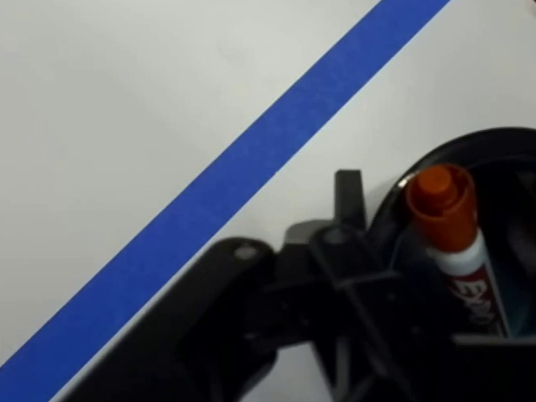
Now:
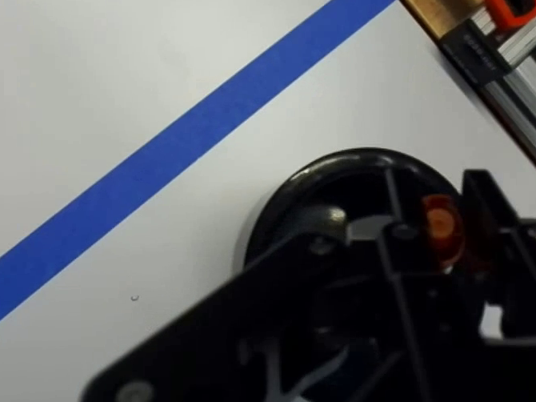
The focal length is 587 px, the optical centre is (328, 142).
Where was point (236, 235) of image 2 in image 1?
hidden
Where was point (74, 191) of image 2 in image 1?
[140, 222]
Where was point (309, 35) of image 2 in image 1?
[391, 14]
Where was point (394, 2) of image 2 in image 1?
out of view
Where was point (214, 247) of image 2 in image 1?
hidden
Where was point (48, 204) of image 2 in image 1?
[112, 240]
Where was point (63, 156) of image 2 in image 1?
[124, 183]
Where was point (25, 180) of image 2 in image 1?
[84, 214]
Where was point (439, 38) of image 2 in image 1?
out of view
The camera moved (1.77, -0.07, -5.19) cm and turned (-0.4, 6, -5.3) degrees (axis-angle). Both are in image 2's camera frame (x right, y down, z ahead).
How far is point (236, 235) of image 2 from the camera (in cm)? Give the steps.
Match in image 1: hidden, so can't triangulate
Estimated depth ≈ 31.3 cm
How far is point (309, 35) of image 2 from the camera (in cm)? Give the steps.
Match in image 1: (391, 14)
Lens distortion: small
Corrected for the turn = (391, 14) rotated by (0.4, -6, 5.3) degrees = (341, 14)
Parallax in x = 341 - 309 = 32 px
Pixels from centre = 341 - 328 = 13 px
Depth = (focal length * move right - pixels from centre * move ahead) / parallax = (587 * 1.77 - 13 * (-5.19)) / 32 = (1038.99 - (-67.47)) / 32 = 1106.46 / 32 = 34.6 cm
